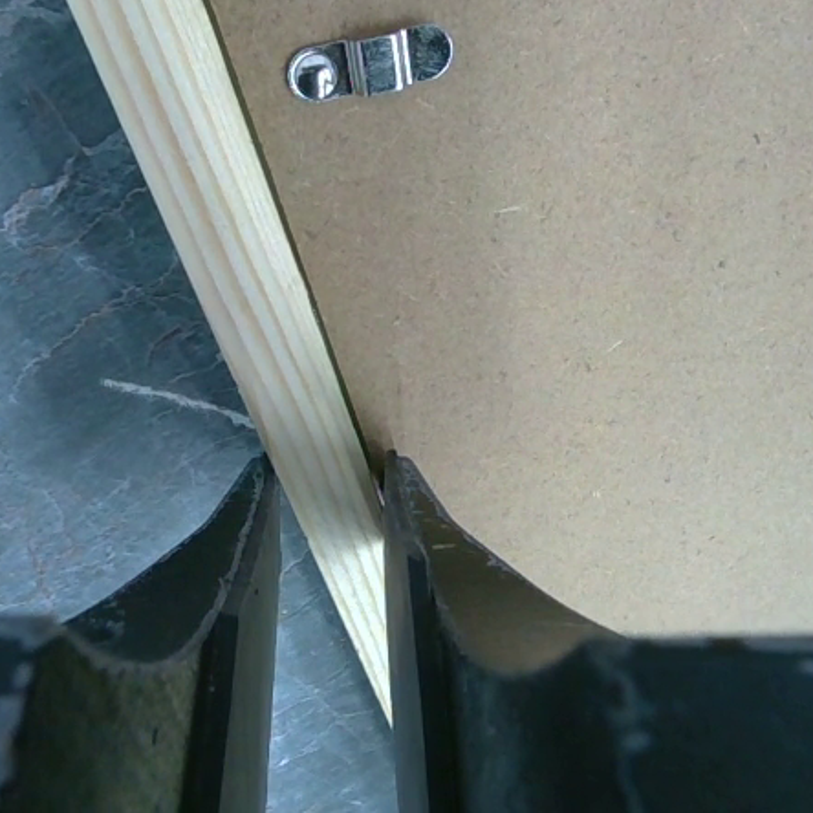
The axial distance from the jaws to the small metal clip at x=367, y=66 is 3 cm.
